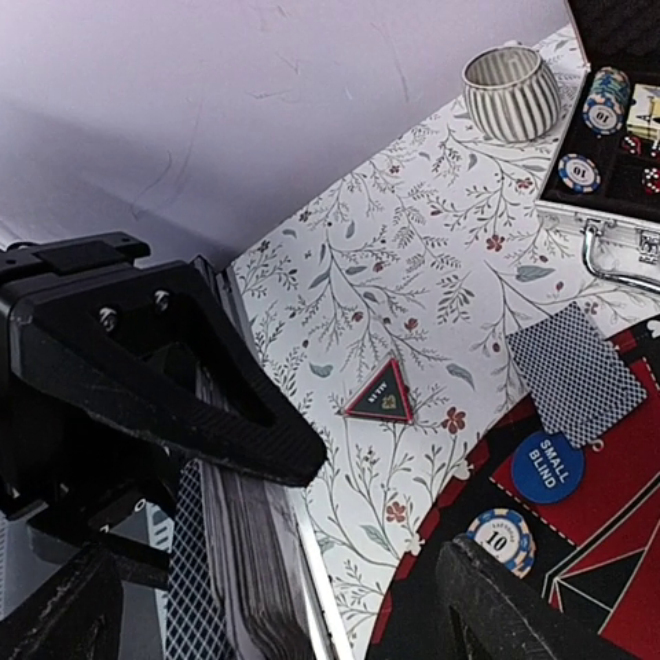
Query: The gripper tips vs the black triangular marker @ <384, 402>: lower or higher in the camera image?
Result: Lower.
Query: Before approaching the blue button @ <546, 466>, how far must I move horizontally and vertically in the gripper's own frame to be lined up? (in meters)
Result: Right by 0.172 m, then down by 0.099 m.
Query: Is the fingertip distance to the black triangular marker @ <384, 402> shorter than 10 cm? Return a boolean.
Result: False
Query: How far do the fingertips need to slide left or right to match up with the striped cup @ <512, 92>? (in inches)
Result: Right by 8.6 in.
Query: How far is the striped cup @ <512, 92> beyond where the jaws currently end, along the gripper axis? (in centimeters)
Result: About 34.6 cm.
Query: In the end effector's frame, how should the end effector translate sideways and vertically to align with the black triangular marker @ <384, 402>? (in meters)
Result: Right by 0.088 m, then down by 0.119 m.
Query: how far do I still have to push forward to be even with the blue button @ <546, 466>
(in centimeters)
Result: About 12.7 cm.
